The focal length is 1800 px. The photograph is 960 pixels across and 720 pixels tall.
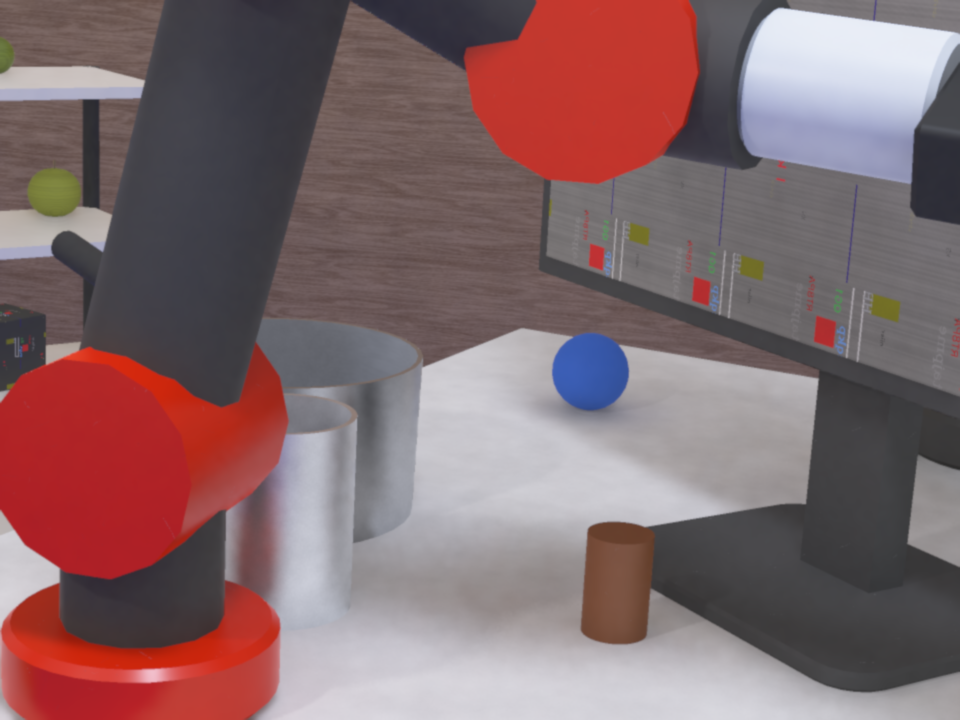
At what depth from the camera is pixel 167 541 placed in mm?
748

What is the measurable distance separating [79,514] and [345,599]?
0.202 metres

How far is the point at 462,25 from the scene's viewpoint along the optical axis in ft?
2.367

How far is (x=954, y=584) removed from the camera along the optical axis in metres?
0.985

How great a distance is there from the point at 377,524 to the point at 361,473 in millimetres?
37

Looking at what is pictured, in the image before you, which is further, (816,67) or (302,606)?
(302,606)

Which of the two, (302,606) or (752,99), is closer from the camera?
(752,99)

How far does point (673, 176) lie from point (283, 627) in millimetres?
360

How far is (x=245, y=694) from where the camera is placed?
792 millimetres

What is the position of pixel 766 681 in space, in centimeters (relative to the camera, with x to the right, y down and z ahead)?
(13.9, 15.6, 87.1)

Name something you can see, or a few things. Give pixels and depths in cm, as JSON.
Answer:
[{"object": "mug", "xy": [301, 519], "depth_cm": 88.8}, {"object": "ball", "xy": [590, 371], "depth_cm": 129.4}]

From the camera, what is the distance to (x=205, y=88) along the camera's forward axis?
714 mm

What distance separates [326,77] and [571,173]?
10.9 cm

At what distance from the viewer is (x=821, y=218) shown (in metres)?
0.956

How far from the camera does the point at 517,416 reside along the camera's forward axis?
1300 millimetres

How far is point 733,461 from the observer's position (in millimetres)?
1220

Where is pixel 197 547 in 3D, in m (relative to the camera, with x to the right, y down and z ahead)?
(-0.124, 0.082, 0.787)

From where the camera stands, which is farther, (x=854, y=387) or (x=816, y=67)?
(x=854, y=387)
